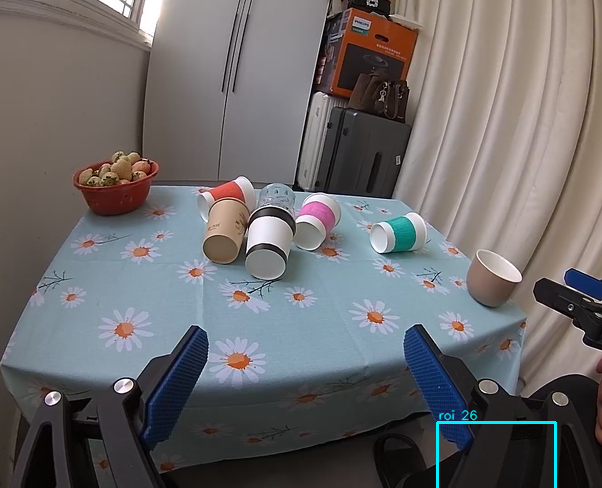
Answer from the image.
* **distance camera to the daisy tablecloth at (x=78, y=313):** 249 mm.
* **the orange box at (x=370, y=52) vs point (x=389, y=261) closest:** Point (x=389, y=261).
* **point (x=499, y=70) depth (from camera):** 754 mm.
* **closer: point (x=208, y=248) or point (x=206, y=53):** Point (x=208, y=248).
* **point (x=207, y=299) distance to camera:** 324 mm.
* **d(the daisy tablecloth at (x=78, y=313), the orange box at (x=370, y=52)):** 1622 mm.
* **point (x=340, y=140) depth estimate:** 1352 mm.
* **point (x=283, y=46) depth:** 1358 mm.
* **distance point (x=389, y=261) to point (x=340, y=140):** 1033 mm.
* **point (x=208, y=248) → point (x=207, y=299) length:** 80 mm.
